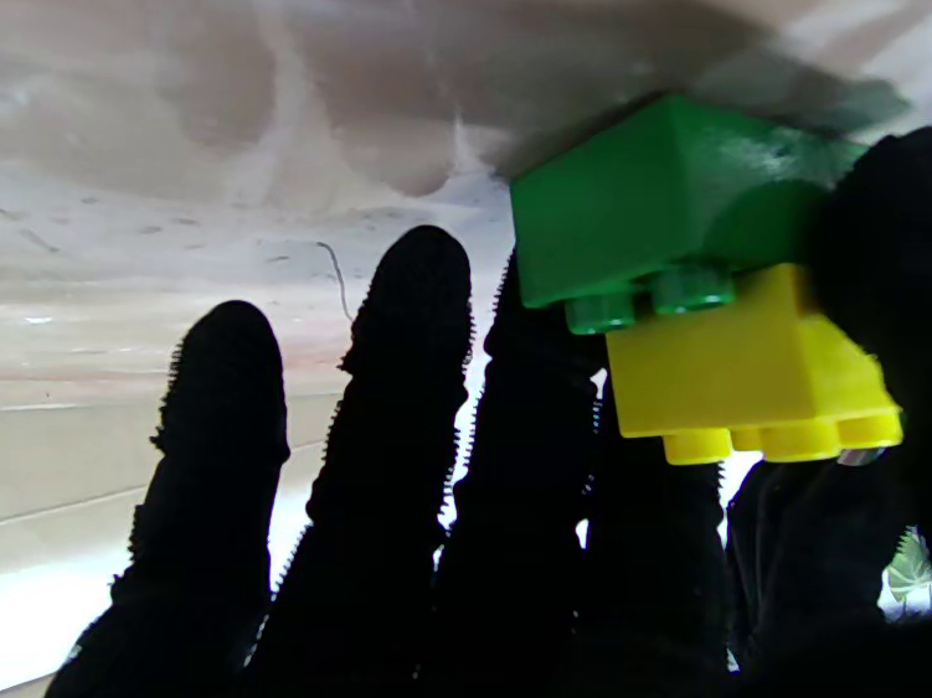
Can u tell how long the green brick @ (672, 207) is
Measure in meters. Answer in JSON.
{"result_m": 0.04}
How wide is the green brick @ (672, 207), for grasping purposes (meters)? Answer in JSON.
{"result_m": 0.02}
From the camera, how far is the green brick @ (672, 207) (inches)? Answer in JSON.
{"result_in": 3}
